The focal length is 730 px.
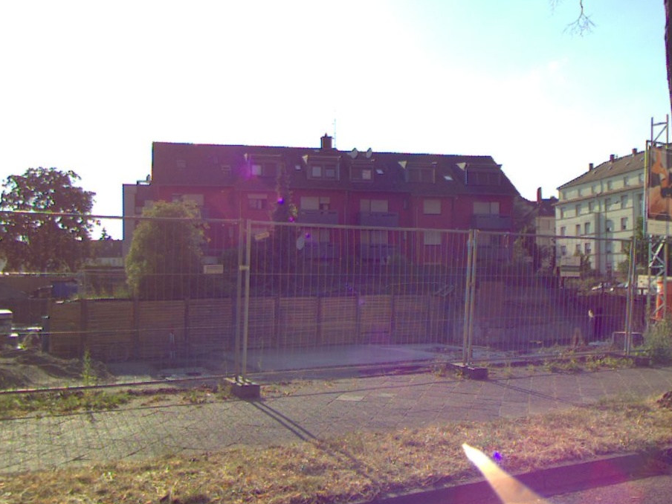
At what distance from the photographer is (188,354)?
133 feet

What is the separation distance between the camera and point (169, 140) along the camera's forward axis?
67086 millimetres

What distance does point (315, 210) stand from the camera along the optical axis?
63.7m

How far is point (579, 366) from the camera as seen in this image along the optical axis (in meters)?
10.8

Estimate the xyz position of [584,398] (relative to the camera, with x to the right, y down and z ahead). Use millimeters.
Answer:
(2736, 1547, 8039)

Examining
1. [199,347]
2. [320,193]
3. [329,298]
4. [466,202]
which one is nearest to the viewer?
[199,347]

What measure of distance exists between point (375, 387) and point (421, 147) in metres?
67.6

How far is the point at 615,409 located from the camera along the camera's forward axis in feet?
23.9

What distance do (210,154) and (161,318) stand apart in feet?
84.2

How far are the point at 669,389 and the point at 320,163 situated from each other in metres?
58.7

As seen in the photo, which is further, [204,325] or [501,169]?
[501,169]

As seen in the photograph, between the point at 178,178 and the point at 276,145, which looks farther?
the point at 276,145

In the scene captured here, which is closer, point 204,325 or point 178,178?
point 204,325

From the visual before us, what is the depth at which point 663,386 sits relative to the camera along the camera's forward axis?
797 cm

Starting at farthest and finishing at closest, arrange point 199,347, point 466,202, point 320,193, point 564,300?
point 466,202 → point 320,193 → point 564,300 → point 199,347

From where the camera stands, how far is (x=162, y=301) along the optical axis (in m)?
43.3

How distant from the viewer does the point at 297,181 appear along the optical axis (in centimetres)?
6500

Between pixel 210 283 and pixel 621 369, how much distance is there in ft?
124

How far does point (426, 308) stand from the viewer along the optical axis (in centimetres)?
5294

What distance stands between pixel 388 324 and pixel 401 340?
4.37m

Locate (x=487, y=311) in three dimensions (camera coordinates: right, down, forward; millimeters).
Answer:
(11698, 4460, 56739)

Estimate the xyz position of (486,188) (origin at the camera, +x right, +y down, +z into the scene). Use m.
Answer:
(14.36, -5.88, 70.21)

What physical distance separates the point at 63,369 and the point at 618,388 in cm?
2796
